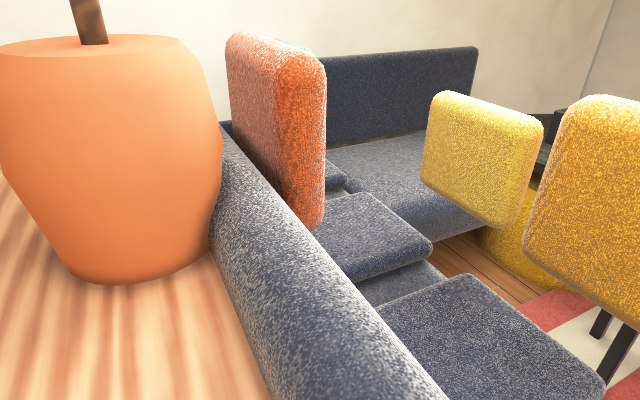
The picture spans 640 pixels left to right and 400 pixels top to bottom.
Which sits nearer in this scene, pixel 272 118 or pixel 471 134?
pixel 272 118

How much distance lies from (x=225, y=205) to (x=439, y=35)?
2.35 meters

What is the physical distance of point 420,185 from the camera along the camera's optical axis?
1.89m

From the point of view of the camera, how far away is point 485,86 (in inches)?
116.26

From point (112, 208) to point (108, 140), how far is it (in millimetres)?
106

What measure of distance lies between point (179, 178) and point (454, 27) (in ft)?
8.31

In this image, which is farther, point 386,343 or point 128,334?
point 128,334

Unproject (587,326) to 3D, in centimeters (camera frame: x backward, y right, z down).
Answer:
(-169.7, 119.6, 56.5)

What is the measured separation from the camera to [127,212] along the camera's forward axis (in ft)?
1.92

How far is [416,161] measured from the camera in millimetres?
2139

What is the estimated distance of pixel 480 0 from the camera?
2565mm

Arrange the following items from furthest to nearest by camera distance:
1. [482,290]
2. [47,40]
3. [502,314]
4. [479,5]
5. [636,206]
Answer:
[479,5]
[482,290]
[502,314]
[636,206]
[47,40]

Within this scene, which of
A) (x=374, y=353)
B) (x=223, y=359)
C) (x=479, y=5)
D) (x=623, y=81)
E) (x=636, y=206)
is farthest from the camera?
(x=623, y=81)

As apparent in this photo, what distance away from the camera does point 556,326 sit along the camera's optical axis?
1706 mm

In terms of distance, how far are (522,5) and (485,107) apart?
2290 mm

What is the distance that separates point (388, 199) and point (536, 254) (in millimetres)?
844

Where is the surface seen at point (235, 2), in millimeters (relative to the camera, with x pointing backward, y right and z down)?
(-1898, -422, -987)

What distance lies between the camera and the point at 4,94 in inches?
19.86

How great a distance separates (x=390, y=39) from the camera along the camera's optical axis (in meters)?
2.39

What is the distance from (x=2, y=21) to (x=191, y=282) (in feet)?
5.33

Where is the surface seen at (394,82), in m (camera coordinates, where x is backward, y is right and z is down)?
(-2.270, 0.445, -0.702)

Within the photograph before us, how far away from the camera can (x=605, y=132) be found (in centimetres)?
76.0

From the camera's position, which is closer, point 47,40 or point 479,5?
point 47,40
